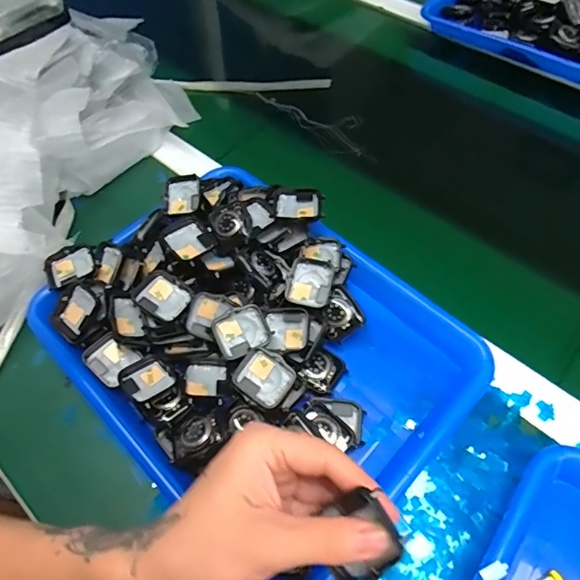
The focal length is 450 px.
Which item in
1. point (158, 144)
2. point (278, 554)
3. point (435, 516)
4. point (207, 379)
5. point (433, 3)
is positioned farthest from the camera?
point (433, 3)

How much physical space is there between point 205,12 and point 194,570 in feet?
3.230

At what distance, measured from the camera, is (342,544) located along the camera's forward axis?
8.33 inches

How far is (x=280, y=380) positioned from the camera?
13.93 inches

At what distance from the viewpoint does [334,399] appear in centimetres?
35.5

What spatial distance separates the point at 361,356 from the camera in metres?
0.381

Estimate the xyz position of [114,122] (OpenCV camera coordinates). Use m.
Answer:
(-0.184, -0.175, 0.470)

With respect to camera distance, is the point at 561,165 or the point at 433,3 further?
the point at 561,165

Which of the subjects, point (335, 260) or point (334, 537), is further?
point (335, 260)

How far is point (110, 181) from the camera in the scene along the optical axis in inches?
19.77

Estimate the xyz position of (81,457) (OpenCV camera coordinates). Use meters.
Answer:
(-0.179, 0.144, 0.387)

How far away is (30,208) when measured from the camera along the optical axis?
37.6 centimetres

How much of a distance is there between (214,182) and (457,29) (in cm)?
40.9

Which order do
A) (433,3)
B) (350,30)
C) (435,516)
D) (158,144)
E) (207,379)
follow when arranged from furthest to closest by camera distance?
(350,30) → (433,3) → (158,144) → (207,379) → (435,516)

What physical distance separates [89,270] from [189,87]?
305mm

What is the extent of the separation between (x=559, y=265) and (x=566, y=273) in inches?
0.89

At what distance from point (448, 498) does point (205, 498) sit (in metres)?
0.190

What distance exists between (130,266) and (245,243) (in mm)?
108

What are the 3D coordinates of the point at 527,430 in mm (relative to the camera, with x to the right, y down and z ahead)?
(184, 109, 348)

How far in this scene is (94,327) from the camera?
38.2 centimetres

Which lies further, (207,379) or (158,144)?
(158,144)

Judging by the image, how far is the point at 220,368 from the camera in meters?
0.374

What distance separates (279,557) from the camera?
0.208 metres
